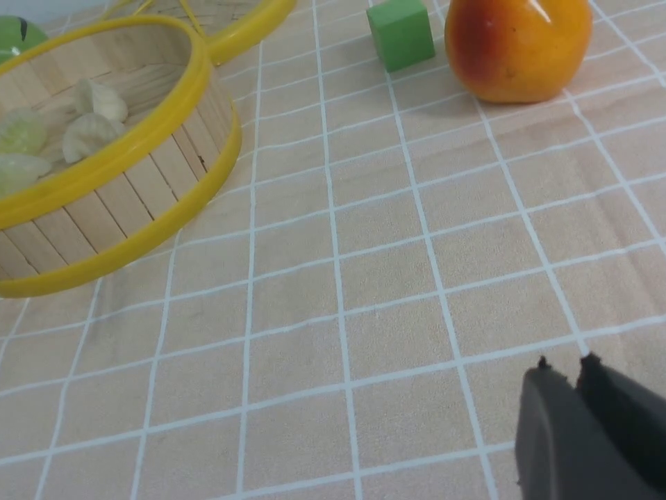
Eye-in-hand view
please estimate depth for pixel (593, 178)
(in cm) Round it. 31
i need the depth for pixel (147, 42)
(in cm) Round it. 43
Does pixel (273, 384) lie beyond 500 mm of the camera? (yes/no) no
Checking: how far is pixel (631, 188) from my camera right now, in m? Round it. 0.29
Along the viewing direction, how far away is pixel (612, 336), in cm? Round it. 25
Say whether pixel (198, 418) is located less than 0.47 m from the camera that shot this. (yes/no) yes
